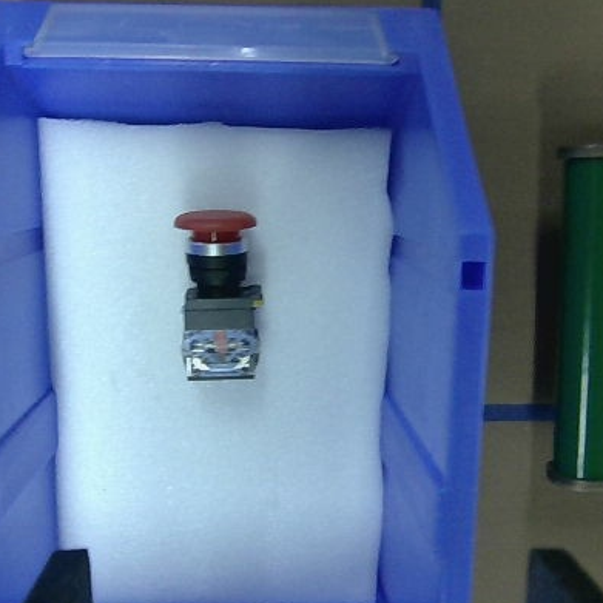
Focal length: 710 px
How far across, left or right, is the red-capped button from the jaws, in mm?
Left: 36 mm.
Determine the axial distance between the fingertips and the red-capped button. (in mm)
178 mm.
